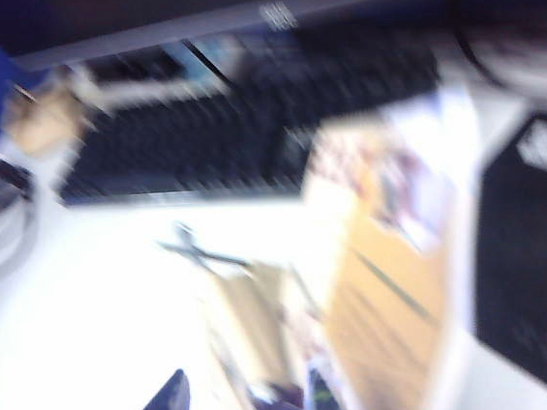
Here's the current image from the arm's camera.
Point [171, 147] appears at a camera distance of 47.6cm.
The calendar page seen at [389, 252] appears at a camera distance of 35.5cm.
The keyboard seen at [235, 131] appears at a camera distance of 44.9cm.
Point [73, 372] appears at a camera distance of 40.9cm.
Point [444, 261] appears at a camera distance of 33.4cm.
